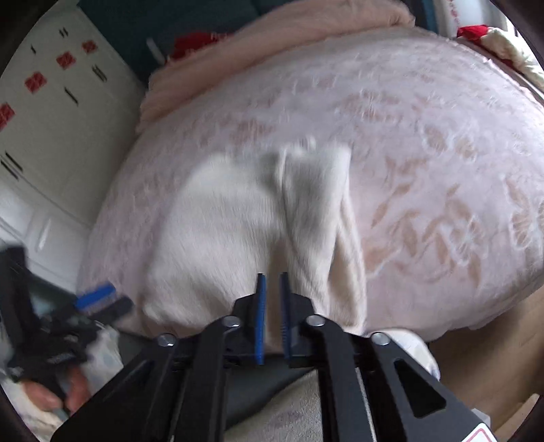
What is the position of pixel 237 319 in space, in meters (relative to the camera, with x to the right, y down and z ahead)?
(-0.014, 0.036, 0.079)

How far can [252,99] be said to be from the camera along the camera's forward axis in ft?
1.880

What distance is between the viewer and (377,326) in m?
0.194

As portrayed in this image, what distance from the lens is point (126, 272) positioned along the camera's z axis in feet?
1.368

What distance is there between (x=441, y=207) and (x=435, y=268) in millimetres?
87

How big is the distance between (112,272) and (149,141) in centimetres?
68.3

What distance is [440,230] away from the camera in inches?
8.03

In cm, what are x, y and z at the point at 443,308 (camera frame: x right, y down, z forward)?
(19.1, 8.9, 16.6)

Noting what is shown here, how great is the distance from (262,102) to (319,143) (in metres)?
0.292

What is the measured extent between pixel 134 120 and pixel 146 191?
1.616 meters

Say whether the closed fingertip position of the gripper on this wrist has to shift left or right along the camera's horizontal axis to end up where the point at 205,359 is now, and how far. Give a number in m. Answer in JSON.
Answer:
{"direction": "left", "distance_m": 0.023}

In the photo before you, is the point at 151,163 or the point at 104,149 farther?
the point at 104,149

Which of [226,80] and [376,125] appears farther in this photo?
[226,80]

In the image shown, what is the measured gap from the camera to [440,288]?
0.177 m

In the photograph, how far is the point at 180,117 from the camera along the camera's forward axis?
0.796 meters

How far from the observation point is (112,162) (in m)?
1.291

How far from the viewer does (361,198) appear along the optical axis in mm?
273

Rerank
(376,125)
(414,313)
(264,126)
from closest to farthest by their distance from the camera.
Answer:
(414,313) → (376,125) → (264,126)

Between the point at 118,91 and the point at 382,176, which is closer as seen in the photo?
the point at 382,176

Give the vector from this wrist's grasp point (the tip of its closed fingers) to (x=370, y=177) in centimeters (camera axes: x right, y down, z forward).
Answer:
(14.4, -11.3, 15.3)

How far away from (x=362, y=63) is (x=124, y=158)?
1.824 meters

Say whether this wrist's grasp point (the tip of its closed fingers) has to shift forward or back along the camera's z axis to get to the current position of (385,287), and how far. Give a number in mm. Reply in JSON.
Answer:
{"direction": "forward", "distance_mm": 80}

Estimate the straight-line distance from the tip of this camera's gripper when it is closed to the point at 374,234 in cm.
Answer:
17.3

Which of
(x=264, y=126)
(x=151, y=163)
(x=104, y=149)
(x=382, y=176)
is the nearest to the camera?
(x=382, y=176)

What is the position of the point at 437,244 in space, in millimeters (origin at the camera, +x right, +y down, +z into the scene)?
(200, 18, 199)

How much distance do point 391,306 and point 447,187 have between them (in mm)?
190

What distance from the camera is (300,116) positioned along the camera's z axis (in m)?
0.425
